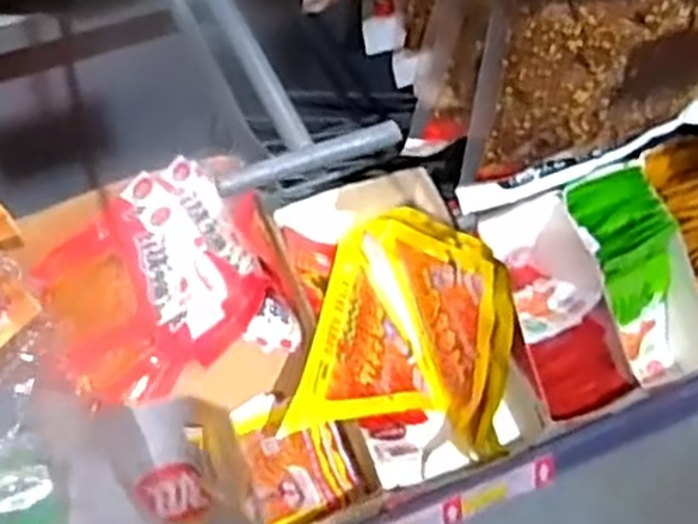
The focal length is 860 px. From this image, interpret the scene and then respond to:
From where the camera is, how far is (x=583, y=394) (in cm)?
75.3

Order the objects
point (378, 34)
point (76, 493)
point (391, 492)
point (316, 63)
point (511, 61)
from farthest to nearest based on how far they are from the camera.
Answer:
point (316, 63)
point (391, 492)
point (378, 34)
point (511, 61)
point (76, 493)

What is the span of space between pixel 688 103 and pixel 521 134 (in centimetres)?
15.7

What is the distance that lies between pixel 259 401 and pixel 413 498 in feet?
0.519

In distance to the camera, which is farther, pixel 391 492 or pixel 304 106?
pixel 304 106

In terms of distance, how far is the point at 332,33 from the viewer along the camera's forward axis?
0.829 meters

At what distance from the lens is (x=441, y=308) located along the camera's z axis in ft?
2.575

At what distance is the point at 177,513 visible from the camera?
0.348 m

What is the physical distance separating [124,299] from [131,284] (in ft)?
0.050

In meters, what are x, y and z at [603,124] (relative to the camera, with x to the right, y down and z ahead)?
(0.161, -0.088, 0.547)

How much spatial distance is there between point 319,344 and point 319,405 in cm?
6.0

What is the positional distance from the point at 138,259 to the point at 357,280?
0.207 metres

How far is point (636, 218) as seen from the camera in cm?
76.2

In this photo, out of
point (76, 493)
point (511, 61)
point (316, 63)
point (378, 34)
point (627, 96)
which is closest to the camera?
point (76, 493)

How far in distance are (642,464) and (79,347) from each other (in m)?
0.571

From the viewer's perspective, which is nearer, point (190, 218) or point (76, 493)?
point (76, 493)

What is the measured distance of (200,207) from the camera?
78.2 centimetres

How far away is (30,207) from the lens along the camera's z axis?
0.809m

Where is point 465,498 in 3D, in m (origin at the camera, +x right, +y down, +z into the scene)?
(0.103, 0.209, 0.784)

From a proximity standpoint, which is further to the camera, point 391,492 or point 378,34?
point 391,492

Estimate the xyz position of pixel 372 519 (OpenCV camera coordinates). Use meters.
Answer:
(0.020, 0.222, 0.762)

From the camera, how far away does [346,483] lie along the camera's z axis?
749 millimetres

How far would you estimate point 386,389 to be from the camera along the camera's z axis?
2.452 ft
